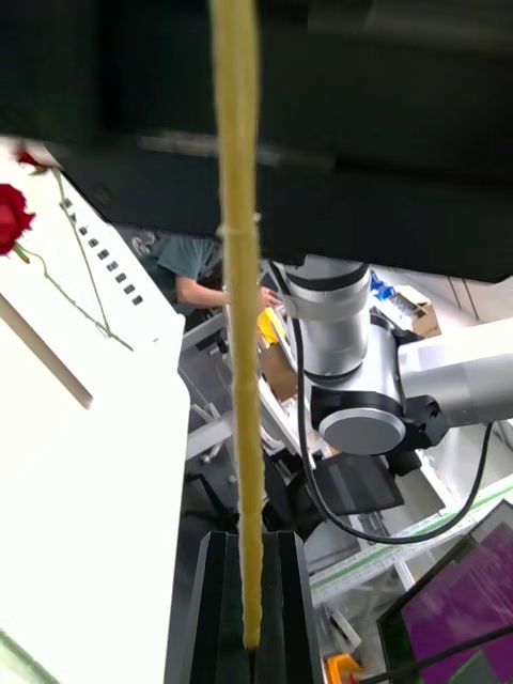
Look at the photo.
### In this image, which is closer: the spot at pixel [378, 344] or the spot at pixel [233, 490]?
the spot at pixel [378, 344]

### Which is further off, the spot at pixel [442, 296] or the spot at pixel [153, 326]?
the spot at pixel [442, 296]

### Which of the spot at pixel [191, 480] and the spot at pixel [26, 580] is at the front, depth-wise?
the spot at pixel [26, 580]

